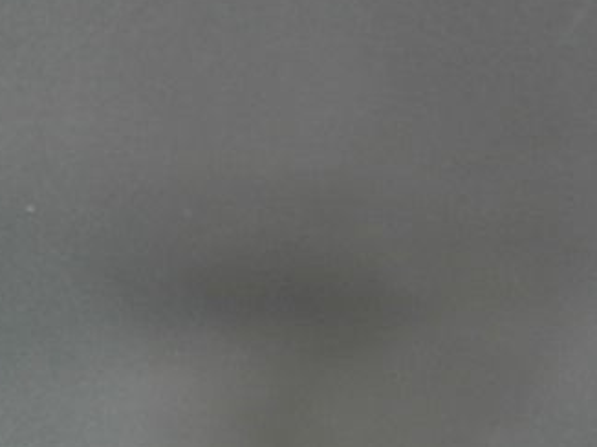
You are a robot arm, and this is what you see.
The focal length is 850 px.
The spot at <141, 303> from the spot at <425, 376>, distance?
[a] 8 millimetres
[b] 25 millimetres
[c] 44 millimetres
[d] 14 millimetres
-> c
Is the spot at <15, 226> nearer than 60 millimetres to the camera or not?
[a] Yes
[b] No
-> b
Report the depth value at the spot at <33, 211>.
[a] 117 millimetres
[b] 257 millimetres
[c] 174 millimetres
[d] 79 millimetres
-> a
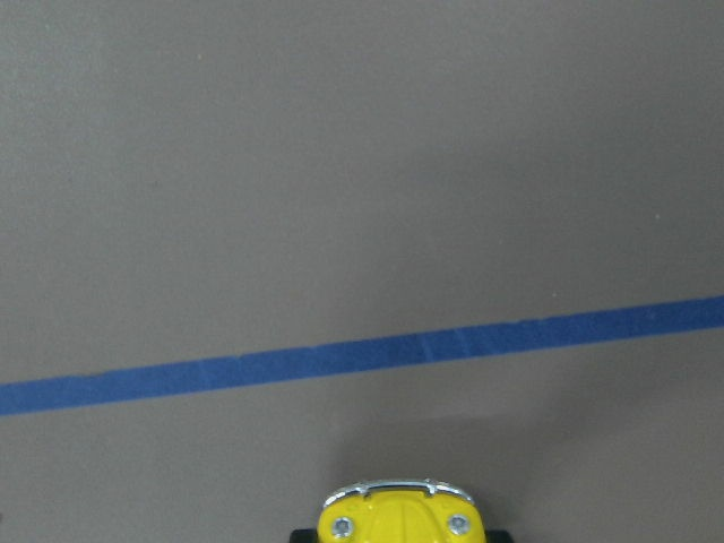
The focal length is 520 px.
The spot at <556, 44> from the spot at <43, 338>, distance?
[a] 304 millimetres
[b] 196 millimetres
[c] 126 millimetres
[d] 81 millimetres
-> b
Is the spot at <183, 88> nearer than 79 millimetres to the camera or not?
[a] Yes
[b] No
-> b
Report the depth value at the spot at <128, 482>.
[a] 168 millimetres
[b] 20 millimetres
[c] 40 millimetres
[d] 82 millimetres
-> a
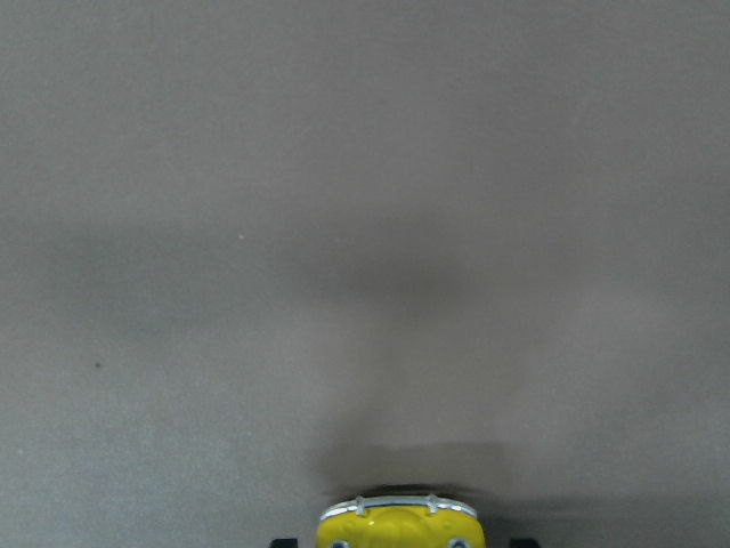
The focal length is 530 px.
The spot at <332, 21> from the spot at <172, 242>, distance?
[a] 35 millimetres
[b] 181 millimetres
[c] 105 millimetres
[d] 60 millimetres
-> d
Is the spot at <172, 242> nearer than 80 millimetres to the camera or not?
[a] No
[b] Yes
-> a
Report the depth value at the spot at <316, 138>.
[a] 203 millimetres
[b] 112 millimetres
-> b
